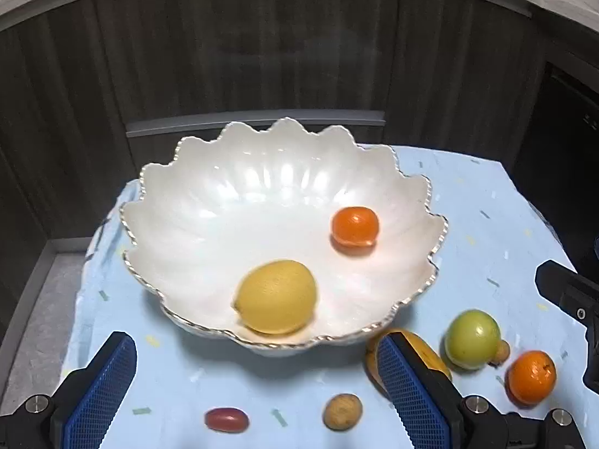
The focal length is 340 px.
Q: Sliding the green apple straight sideways in the image until it meets the lemon, which direction would it travel: left or right?
[A] right
[B] left
A: [B]
Q: From the camera's view, which side of the brown round fruit at (341, 412) should I push, left or right, to slide it toward the green apple?
[A] left
[B] right
A: [A]
Q: With y pointing up, when moving the mouse from the lemon to the brown round fruit at (341, 412), is the vertical offset negative or positive?
[A] negative
[B] positive
A: [A]
Q: Sweeping sideways from the photo's centre, which direction gets you to the white scalloped bowl at (205, 222) before you hit the edge, right or left?
[A] left
[B] right
A: [A]
Q: Moving straight at a fixed speed, which of the brown round fruit at (341, 412) or the small orange at (355, 227) would take the camera fewer seconds to touch?
[A] the brown round fruit
[B] the small orange
A: [A]
Q: Would a camera move just long enough to touch the small orange at (355, 227) be too short to touch the brown round fruit at (341, 412)?
[A] no
[B] yes
A: [A]
